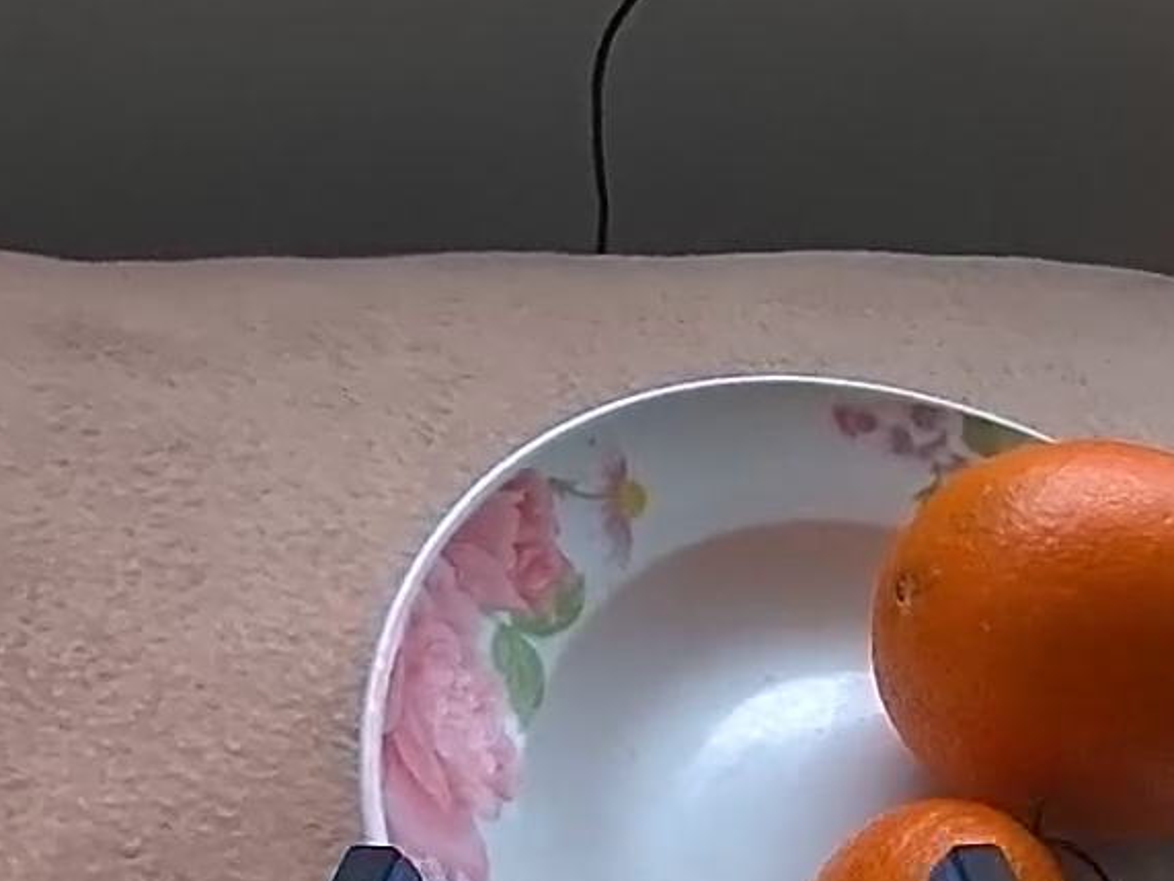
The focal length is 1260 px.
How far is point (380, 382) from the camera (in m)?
0.256
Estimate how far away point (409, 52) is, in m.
0.388
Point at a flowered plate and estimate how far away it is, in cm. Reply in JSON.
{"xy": [624, 730], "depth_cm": 19.6}
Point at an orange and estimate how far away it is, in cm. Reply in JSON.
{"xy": [1105, 645], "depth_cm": 16.8}
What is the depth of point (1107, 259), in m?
0.566
